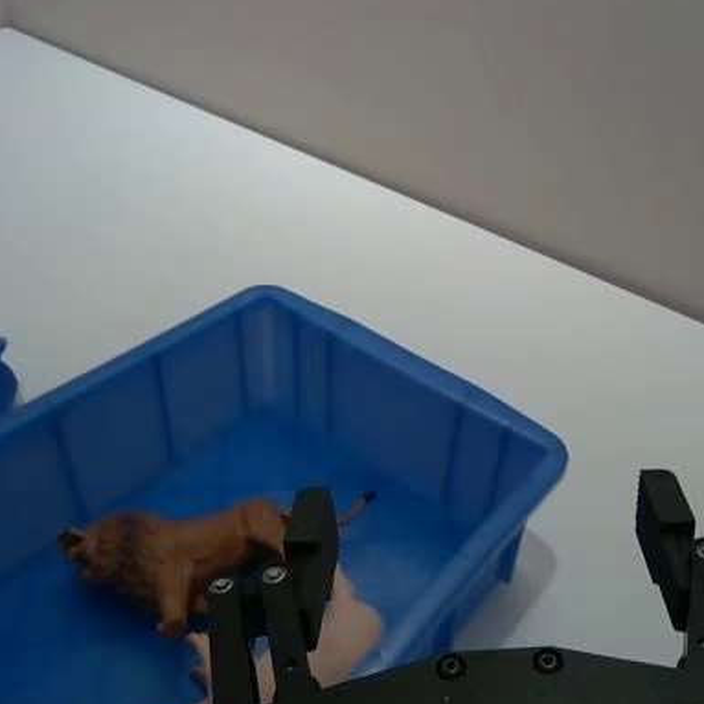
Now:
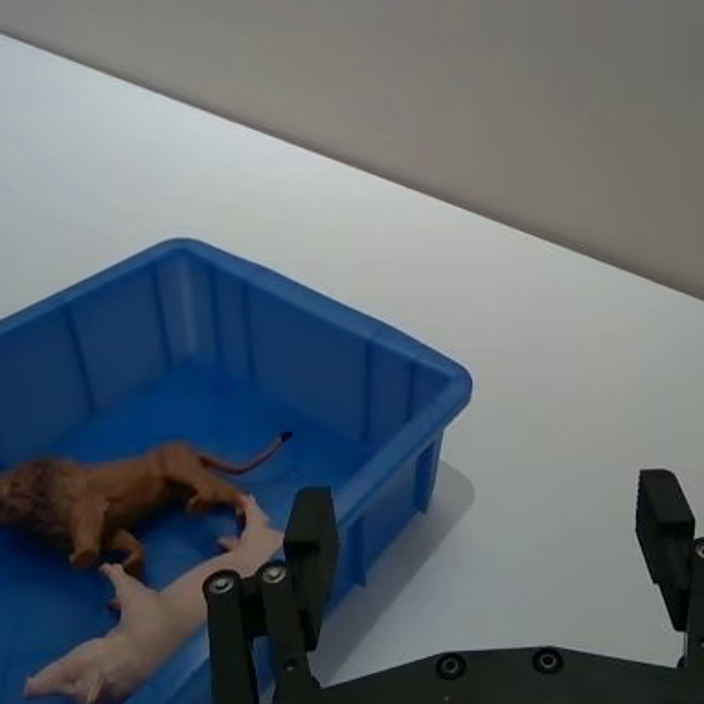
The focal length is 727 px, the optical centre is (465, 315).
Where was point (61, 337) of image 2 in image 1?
[148, 385]
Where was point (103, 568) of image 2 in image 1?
[190, 638]
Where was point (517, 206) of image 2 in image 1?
[590, 251]
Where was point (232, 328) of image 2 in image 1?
[313, 378]
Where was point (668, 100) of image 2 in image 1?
out of view
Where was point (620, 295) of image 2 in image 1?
[697, 349]
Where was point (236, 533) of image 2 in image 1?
hidden
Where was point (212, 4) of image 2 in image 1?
[287, 37]
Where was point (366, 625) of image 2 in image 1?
hidden
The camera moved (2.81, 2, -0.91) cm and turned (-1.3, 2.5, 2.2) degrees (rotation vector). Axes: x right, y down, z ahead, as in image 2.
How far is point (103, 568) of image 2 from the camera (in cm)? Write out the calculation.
Same point in image 1: (190, 638)
Lens distortion: small
Corrected for the turn = (190, 638) rotated by (1.3, -2.5, -2.2) degrees = (169, 635)
Disparity in y = 635 - 568 = 67 px
Pixels from centre = 635 - 315 = 320 px
Depth = (focal length * move down - pixels from centre * move ahead) / disparity = (727 * 2 - 320 * (-0.91)) / 67 = (1454 - (-291.2)) / 67 = 1745.2 / 67 = 26.0 cm
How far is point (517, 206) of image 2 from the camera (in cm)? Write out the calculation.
Same point in image 1: (590, 251)
Lens distortion: small
Corrected for the turn = (590, 251) rotated by (1.3, -2.5, -2.2) degrees = (555, 231)
Disparity in x = 555 - 517 = 38 px
Pixels from centre = 555 - 465 = 90 px
Depth = (focal length * move right - pixels from centre * move ahead) / disparity = (727 * 2.81 - 90 * (-0.91)) / 38 = (2042.87 - (-81.9)) / 38 = 2124.77 / 38 = 55.9 cm
